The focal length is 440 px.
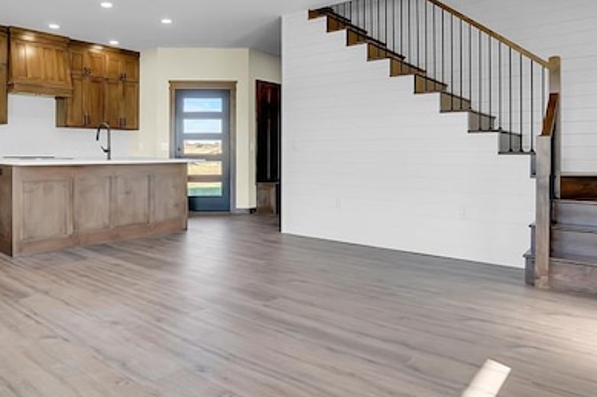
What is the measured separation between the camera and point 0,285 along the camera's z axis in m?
3.34

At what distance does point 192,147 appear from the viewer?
25.2 ft

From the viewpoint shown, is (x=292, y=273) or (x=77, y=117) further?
(x=77, y=117)

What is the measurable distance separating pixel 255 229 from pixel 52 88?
12.6 ft

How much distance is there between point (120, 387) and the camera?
2041mm

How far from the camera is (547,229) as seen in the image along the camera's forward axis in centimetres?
394

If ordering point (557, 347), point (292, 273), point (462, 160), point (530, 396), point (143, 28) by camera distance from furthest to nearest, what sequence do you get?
point (143, 28) > point (462, 160) > point (292, 273) > point (557, 347) > point (530, 396)

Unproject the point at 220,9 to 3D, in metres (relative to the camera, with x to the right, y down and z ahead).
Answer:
(-1.01, -2.45, 5.45)

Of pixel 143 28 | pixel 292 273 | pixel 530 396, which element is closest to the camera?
pixel 530 396

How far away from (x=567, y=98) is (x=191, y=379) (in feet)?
16.7

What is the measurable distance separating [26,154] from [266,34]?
4.25 metres

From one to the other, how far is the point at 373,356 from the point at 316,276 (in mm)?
1537

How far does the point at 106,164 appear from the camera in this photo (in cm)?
499

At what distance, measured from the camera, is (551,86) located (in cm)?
418

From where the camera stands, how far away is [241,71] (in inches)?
299

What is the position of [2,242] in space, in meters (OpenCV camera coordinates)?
(-3.14, 0.48, 4.35)

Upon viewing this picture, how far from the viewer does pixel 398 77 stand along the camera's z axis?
5189 millimetres

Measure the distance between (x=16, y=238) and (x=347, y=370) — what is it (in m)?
3.61

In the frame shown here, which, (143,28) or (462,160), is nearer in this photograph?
(462,160)

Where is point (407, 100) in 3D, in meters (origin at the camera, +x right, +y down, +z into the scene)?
(1.20, -1.13, 5.16)

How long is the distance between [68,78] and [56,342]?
17.9ft

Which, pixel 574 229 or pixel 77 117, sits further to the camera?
pixel 77 117

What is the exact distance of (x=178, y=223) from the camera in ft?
19.7
